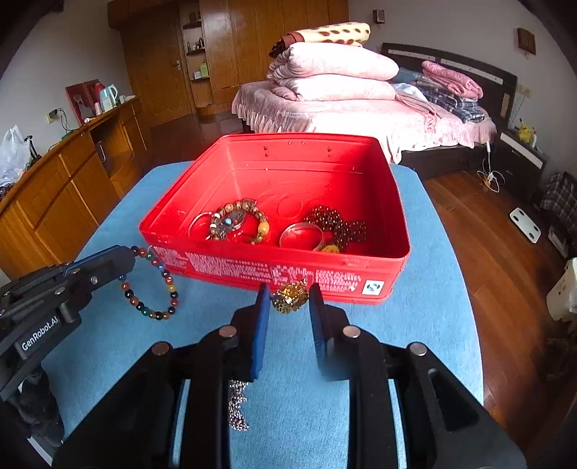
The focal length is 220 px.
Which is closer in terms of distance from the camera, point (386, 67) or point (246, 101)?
point (386, 67)

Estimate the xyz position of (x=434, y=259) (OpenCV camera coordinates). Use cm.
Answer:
(16.6, 2.7, 21.4)

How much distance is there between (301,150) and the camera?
32.9 cm

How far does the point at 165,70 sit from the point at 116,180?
267.3cm

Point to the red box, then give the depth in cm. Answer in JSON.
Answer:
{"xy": [382, 188], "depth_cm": 24.3}

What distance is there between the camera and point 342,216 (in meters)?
0.271

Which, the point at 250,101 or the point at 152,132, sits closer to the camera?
the point at 250,101

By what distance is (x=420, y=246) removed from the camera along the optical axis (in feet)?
0.752

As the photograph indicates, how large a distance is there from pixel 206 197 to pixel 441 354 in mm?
346

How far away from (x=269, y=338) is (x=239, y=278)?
60 mm

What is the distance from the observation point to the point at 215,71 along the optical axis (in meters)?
2.330

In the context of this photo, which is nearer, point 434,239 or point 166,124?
point 434,239

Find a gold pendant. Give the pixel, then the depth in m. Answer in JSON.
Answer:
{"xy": [289, 298], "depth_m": 0.121}

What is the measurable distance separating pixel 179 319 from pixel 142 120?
8.131 feet

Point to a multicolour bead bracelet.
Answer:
(152,285)

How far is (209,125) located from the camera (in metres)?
2.482

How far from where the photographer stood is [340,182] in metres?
0.322

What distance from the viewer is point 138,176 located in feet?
4.515

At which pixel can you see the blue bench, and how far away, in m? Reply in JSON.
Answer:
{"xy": [436, 289], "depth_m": 0.188}

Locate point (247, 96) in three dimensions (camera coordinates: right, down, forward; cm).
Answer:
(-34.0, -113.6, 152.5)

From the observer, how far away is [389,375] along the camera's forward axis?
62 millimetres
